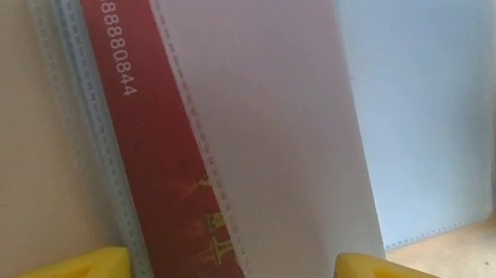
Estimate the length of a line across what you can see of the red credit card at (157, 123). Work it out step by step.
Physical span: about 1.4 cm
Edges: (116, 137), (185, 114)
Span in the image = sqrt((185 - 116)^2 + (137 - 114)^2) = 73 px
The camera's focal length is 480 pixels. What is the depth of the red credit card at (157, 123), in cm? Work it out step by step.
Depth = focal length * physical span / span in the image = 480 * 1.4 / 73 = 9.2 cm
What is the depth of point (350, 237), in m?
0.111
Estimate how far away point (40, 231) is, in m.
0.091
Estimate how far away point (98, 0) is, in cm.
8.8
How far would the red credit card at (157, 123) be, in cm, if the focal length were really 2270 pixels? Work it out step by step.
Depth = focal length * physical span / span in the image = 2270 * 1.4 / 73 = 43.5 cm
